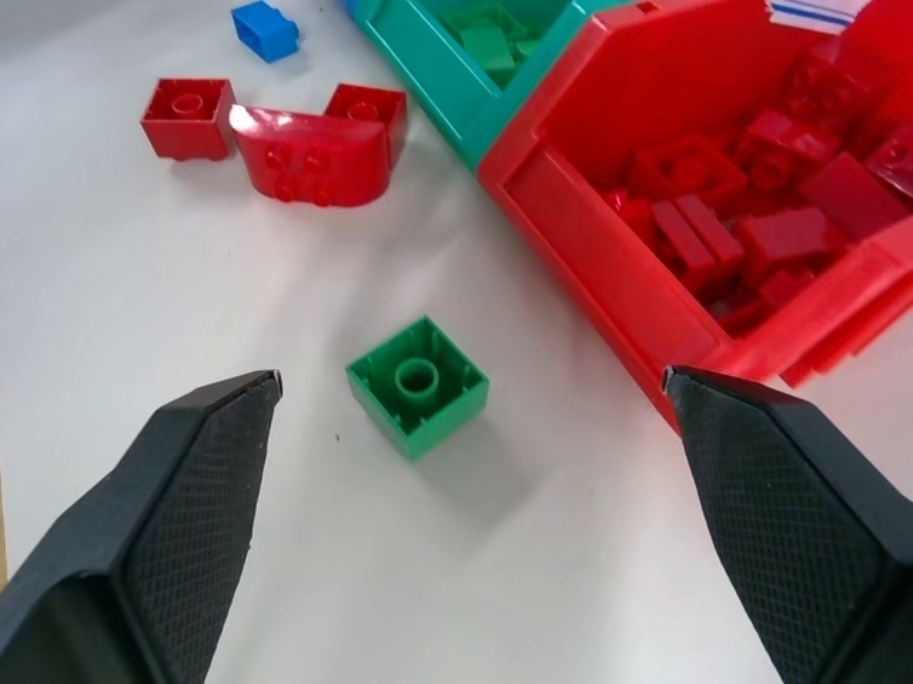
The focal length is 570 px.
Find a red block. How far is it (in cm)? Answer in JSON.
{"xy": [186, 120], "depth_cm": 23.9}
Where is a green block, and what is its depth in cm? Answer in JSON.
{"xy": [417, 385], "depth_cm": 19.5}
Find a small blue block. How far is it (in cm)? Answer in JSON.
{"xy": [261, 27], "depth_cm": 28.9}
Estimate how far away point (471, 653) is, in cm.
15.7
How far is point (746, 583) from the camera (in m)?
0.08
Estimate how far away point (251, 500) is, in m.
0.09
